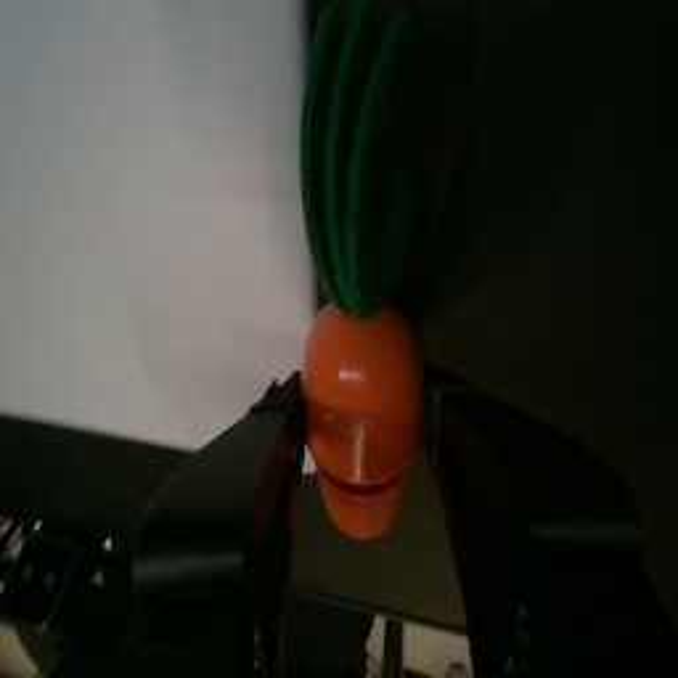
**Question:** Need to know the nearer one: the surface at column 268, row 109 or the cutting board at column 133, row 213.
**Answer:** The surface at column 268, row 109.

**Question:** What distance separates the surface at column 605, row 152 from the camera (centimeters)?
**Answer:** About 11.3 centimeters.

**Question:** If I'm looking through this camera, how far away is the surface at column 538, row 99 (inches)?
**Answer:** About 4.4 inches.

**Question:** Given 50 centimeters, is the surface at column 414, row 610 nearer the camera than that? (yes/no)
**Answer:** Yes.

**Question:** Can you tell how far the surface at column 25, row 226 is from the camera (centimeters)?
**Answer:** About 16.6 centimeters.

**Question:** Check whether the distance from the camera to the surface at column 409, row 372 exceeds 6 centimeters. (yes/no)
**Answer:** Yes.

